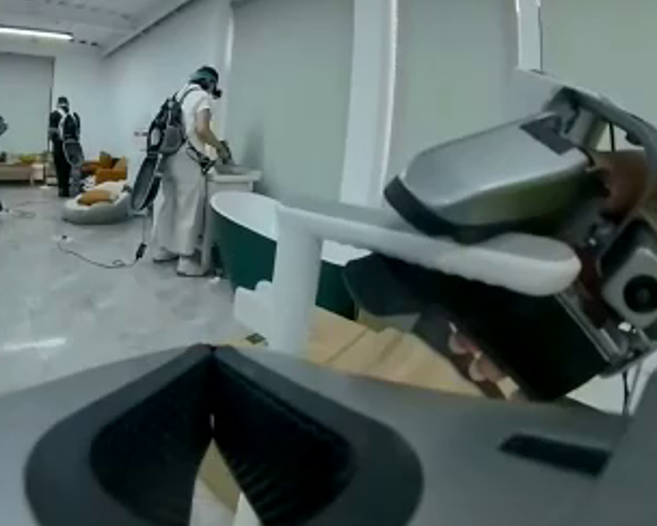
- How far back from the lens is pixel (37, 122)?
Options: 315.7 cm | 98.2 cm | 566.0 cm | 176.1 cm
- 315.7 cm
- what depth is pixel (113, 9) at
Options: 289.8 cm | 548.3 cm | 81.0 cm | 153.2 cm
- 289.8 cm
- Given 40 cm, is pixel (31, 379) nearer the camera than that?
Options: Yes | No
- No
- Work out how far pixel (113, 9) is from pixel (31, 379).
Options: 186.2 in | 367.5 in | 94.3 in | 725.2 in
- 186.2 in
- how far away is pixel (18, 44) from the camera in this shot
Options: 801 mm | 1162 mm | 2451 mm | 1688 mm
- 2451 mm
